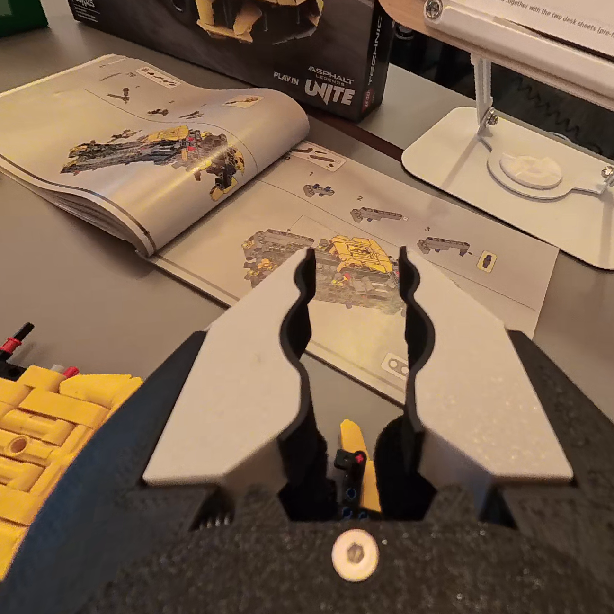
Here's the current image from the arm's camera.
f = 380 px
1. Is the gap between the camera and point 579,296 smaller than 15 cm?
nope
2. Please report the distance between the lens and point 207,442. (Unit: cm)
The camera is separated from point 207,442 by 7.2 cm.
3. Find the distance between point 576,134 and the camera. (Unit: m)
Point 576,134 is at a depth of 1.475 m.
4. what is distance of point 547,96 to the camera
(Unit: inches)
The camera is separated from point 547,96 by 68.4 in.
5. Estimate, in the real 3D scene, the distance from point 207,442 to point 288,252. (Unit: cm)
Straight-line distance, point 207,442 to point 288,252: 22.7 cm.
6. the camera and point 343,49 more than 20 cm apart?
yep
